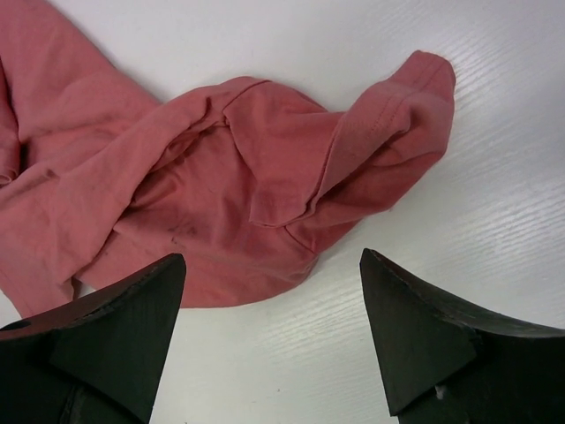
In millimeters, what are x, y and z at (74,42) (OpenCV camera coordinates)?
(-179, -147, 295)

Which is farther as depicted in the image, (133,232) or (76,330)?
(133,232)

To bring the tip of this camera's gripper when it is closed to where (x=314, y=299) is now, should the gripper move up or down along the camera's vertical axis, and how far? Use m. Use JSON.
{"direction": "down", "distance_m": 0.045}

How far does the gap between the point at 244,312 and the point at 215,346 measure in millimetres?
47

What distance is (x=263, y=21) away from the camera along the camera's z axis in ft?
0.80

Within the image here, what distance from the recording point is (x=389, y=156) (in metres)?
0.20

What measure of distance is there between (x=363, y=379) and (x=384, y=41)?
0.24 meters

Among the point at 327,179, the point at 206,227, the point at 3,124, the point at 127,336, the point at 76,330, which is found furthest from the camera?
the point at 3,124

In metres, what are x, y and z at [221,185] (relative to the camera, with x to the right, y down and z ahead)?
(-0.046, -0.021, 0.254)

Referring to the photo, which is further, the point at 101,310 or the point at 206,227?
the point at 206,227

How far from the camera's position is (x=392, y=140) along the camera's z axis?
187 mm

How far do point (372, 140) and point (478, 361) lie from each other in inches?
5.09

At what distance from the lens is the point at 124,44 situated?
28.7 cm

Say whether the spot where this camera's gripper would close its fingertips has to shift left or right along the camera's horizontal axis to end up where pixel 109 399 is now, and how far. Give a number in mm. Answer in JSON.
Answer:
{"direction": "left", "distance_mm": 39}

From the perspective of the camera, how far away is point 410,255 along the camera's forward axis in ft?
0.77

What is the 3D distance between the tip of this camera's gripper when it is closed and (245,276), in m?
0.10

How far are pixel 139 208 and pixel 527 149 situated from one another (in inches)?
10.86

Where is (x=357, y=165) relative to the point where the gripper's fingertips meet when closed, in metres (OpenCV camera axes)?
(0.045, -0.046, 0.041)

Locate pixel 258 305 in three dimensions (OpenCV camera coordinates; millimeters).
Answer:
(-21, 74, 285)

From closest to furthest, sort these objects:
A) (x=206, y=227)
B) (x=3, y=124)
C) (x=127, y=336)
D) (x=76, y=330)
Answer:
1. (x=76, y=330)
2. (x=127, y=336)
3. (x=206, y=227)
4. (x=3, y=124)

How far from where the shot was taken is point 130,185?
0.26 metres

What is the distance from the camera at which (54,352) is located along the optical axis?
0.217 ft

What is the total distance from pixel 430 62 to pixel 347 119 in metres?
0.07

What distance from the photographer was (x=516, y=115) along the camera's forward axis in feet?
0.66

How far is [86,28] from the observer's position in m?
0.30

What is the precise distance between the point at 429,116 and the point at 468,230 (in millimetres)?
85
